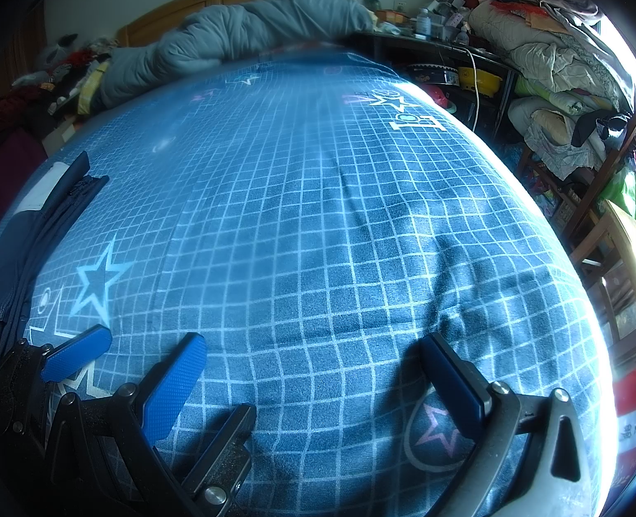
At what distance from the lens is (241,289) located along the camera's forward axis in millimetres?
131

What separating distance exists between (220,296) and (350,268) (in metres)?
0.07

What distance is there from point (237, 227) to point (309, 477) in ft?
0.48

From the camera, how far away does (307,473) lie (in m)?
0.07

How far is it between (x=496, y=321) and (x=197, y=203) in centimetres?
21.4

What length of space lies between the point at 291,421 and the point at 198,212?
157mm

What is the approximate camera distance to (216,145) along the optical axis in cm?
25.4

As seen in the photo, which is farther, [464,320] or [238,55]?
[238,55]

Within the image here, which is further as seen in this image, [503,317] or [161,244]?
[161,244]

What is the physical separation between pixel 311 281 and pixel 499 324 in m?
0.10

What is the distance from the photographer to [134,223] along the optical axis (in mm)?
180

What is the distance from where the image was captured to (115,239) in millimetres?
170

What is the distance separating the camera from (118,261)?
6.03 inches

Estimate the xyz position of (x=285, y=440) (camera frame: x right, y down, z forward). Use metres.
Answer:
(-0.013, 0.071, 0.080)

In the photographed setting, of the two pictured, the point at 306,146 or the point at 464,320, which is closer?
the point at 464,320

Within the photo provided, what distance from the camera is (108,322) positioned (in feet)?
0.40

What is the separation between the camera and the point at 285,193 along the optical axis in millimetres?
177

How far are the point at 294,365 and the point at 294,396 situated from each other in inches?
0.54

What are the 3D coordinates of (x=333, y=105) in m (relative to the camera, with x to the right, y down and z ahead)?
(0.021, -0.206, 0.296)

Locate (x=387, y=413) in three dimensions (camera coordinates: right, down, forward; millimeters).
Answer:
(28, 61, 85)

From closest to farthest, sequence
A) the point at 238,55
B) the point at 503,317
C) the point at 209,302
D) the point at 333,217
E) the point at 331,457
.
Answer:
1. the point at 331,457
2. the point at 503,317
3. the point at 209,302
4. the point at 333,217
5. the point at 238,55

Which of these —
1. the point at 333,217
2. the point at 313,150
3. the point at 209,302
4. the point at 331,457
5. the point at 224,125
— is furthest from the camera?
the point at 224,125

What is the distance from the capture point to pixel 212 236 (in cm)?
15.7
